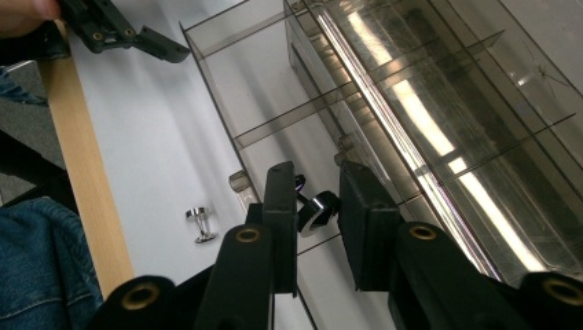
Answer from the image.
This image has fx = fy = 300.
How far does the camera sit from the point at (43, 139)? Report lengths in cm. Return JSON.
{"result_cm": 105}
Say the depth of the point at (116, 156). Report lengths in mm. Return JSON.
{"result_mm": 263}
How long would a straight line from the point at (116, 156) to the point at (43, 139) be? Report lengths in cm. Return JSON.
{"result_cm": 107}
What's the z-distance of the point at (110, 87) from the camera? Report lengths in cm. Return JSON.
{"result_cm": 28}
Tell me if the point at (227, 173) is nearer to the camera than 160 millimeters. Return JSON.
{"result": false}
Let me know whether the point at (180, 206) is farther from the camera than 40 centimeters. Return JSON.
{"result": false}
